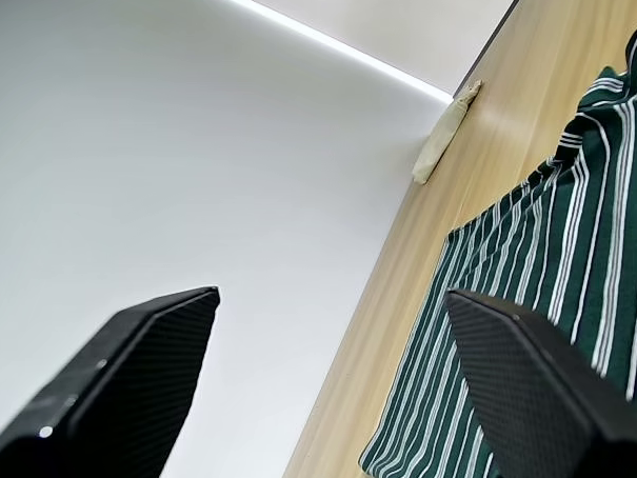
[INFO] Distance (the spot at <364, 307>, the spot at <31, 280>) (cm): 68
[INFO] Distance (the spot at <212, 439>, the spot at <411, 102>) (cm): 98
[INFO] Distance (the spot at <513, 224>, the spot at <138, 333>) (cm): 30
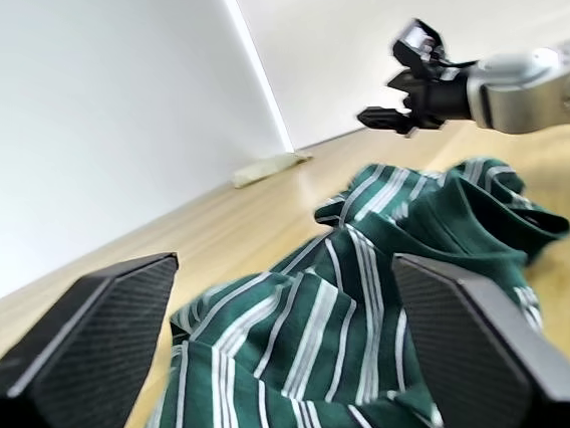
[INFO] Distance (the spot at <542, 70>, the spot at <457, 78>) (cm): 8
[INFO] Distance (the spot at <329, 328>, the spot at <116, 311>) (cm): 15
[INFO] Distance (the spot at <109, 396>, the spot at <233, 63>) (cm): 98
